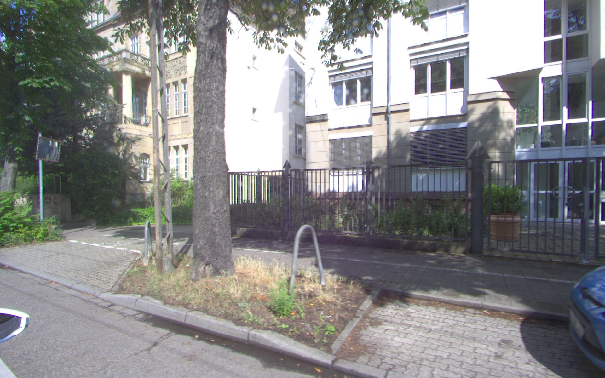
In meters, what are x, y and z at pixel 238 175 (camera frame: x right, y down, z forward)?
(-2.09, -0.59, 10.08)

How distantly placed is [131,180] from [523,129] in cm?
2127

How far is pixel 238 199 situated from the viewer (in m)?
10.1

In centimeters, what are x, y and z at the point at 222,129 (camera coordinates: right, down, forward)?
(-130, -102, 504)

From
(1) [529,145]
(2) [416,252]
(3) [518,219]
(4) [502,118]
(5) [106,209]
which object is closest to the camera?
(2) [416,252]

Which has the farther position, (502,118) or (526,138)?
(526,138)

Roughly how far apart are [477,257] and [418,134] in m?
7.52

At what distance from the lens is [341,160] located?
14.6 m

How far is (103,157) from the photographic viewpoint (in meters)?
13.8

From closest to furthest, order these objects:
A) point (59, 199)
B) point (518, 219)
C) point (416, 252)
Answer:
point (416, 252) < point (518, 219) < point (59, 199)

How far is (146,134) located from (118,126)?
9.02ft

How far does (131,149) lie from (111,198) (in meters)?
7.09

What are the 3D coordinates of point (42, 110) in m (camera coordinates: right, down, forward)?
(-10.65, -3.33, 12.65)

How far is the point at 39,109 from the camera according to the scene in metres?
12.6

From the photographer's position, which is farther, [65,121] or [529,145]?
[65,121]

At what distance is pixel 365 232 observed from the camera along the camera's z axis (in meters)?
8.53

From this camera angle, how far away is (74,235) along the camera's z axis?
428 inches

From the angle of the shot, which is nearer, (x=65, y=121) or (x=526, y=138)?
(x=526, y=138)

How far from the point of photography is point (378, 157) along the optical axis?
13.7 metres

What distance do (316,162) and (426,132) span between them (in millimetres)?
5148

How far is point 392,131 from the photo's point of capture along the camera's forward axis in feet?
43.9

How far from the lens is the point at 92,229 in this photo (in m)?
12.5

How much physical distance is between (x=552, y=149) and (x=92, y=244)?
1577 cm
